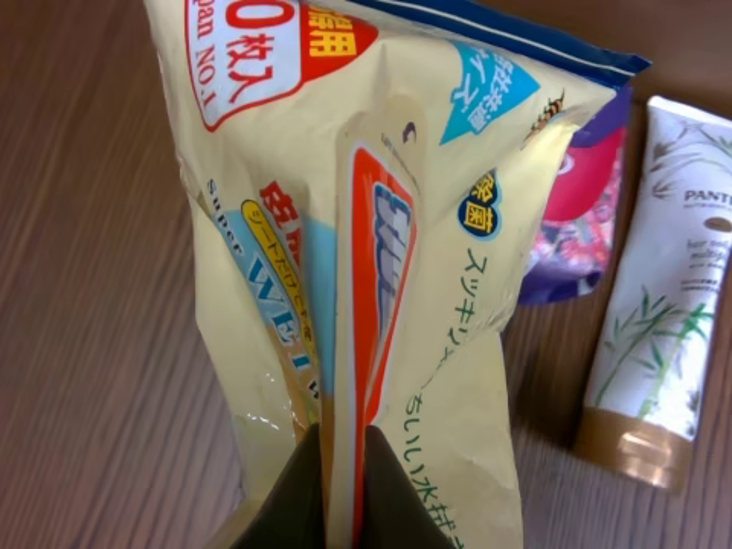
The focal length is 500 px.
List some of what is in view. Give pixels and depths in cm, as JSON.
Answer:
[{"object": "purple pouch", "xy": [577, 215], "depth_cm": 22.1}, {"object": "white Pantene tube", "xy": [668, 290], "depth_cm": 25.4}]

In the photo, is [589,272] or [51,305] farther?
[51,305]

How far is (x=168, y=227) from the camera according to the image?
11.34 inches

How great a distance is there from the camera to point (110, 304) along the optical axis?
0.914ft

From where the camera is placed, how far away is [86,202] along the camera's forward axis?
28.8 centimetres

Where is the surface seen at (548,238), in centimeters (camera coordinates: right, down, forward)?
(7.9, -1.6, 22.0)

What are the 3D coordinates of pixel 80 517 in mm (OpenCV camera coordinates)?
(-154, 131, 258)

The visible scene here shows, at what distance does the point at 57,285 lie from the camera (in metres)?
0.279

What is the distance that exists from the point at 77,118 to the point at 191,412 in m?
0.194

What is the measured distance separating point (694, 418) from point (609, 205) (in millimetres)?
104

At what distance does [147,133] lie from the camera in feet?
0.975

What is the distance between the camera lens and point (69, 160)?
292mm

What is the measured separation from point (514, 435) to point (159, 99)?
0.289 m

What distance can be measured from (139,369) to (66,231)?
0.312 ft

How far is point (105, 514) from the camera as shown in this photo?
0.849 ft

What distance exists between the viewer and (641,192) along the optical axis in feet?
0.965

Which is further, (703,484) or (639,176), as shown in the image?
(639,176)

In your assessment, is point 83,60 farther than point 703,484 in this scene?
Yes
